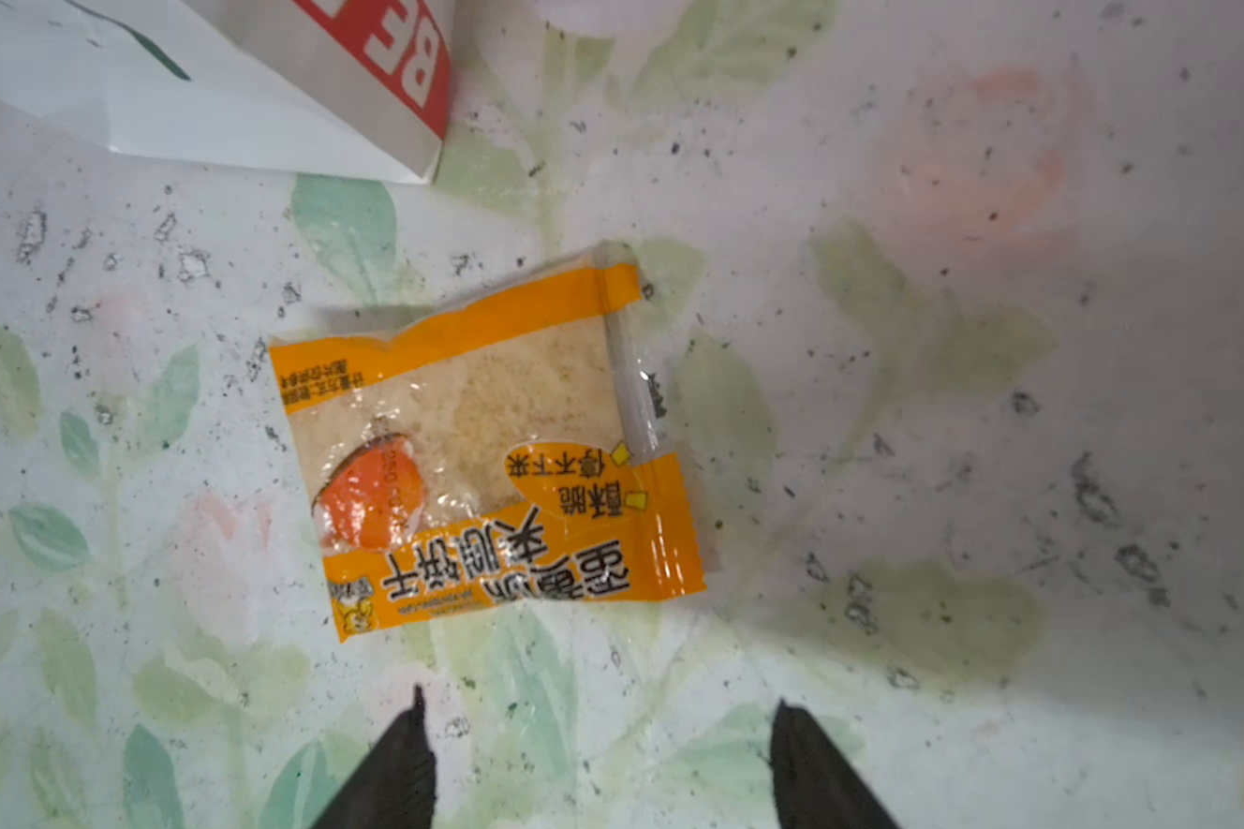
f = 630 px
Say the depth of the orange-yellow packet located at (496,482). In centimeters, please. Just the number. 14.9
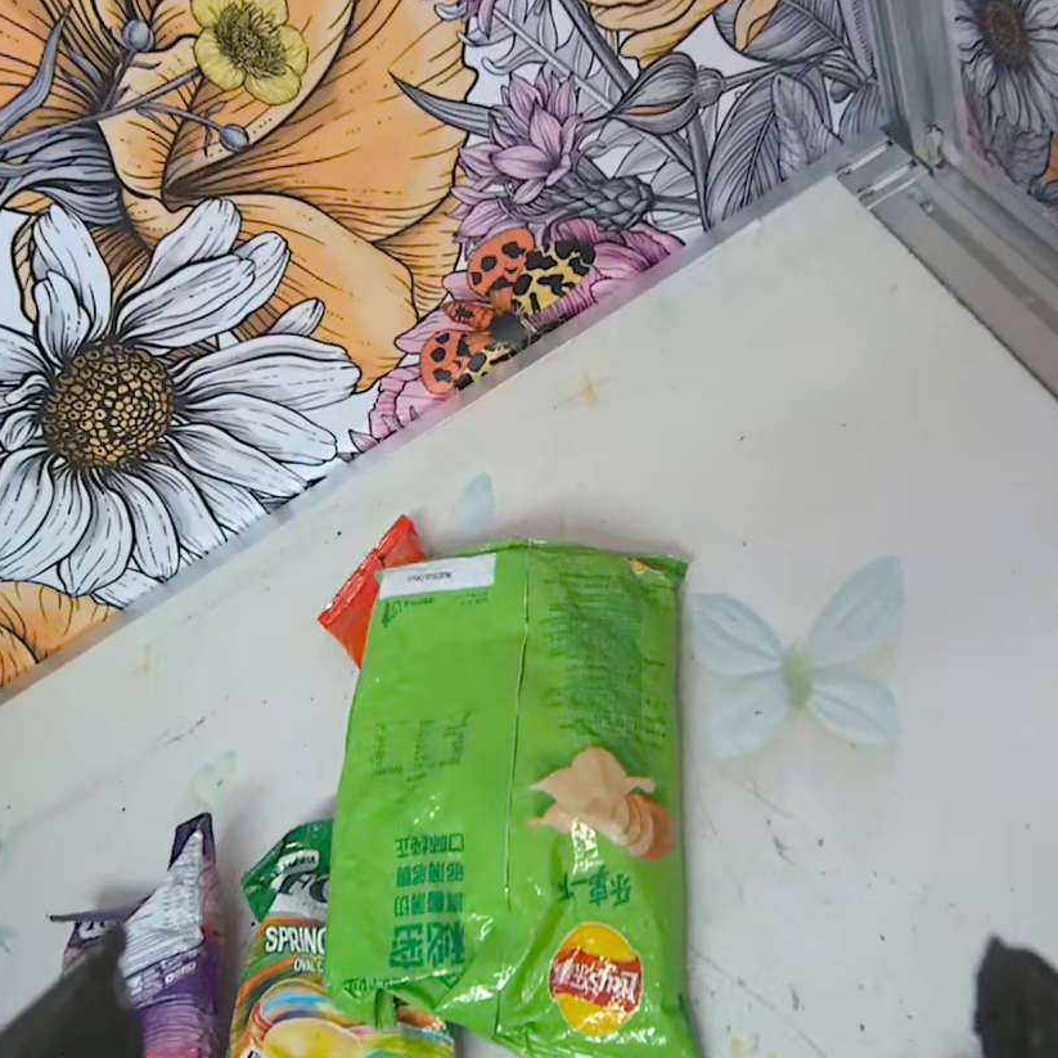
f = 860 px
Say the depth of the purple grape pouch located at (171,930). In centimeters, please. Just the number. 43.9
